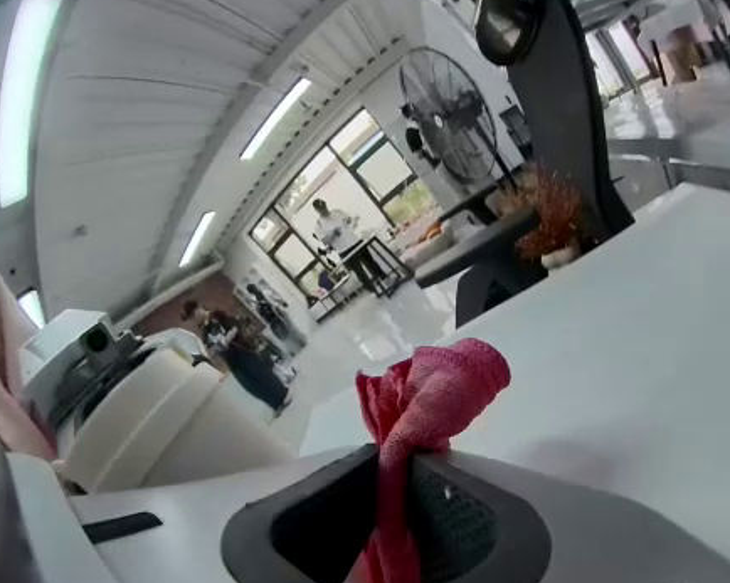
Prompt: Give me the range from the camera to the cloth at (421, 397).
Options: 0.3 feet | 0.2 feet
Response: 0.3 feet

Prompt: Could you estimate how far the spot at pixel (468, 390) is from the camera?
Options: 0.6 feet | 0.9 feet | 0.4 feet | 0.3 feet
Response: 0.3 feet

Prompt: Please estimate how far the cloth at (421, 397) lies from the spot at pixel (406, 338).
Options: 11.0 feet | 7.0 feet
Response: 7.0 feet

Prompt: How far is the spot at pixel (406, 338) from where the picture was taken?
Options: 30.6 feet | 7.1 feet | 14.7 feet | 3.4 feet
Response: 7.1 feet

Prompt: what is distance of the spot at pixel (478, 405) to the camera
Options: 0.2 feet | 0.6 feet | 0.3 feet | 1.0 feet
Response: 0.3 feet

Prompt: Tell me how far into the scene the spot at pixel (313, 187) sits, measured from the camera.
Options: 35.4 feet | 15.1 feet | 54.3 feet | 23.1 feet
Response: 15.1 feet

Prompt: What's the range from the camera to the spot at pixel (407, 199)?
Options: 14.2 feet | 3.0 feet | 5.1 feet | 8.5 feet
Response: 14.2 feet

